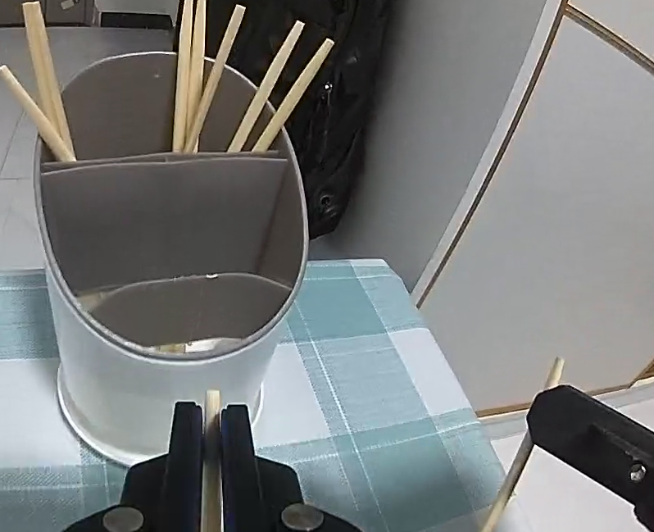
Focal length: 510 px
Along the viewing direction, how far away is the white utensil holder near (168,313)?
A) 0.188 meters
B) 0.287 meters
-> A
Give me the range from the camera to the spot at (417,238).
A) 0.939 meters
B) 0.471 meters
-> B
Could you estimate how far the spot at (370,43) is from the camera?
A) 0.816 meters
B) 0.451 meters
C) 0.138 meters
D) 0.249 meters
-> B
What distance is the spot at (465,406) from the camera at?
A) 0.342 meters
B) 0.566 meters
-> A
